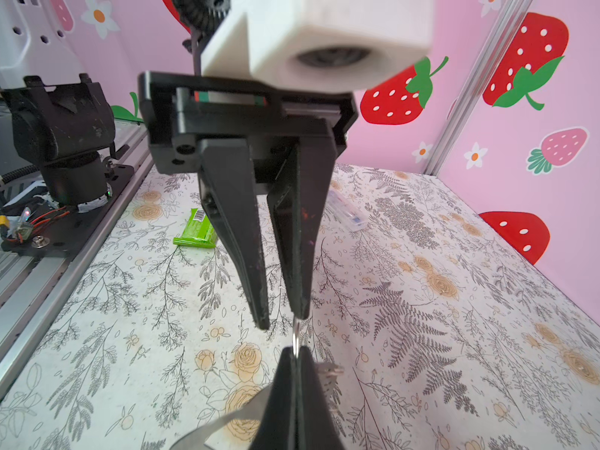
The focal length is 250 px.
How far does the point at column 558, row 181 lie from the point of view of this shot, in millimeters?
483 mm

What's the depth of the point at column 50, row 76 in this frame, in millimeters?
250 mm

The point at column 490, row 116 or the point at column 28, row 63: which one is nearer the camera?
The point at column 28, row 63

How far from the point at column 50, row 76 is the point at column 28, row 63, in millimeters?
17 mm

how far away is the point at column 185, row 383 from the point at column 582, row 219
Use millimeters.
652 mm

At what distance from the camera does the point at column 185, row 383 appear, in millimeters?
223 mm

